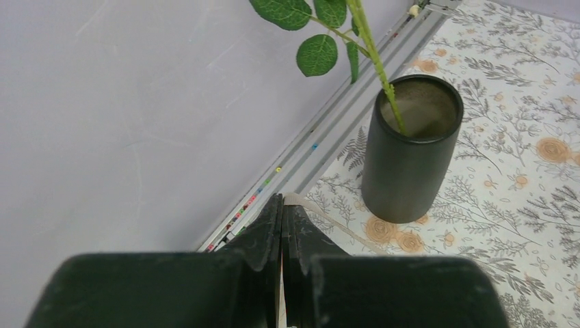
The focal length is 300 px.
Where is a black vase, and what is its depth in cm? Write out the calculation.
Pixel: (407, 160)
Edge pixels: (368, 137), (450, 159)
Apparent span = √((450 - 368)² + (159 - 137)²) = 85 px
Real span ≈ 7.6 cm
Depth = focal length × real span / apparent span = 300 × 7.6 / 85 = 26.8 cm
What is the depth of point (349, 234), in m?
0.42
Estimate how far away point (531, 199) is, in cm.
38.7
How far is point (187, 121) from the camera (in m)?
0.34
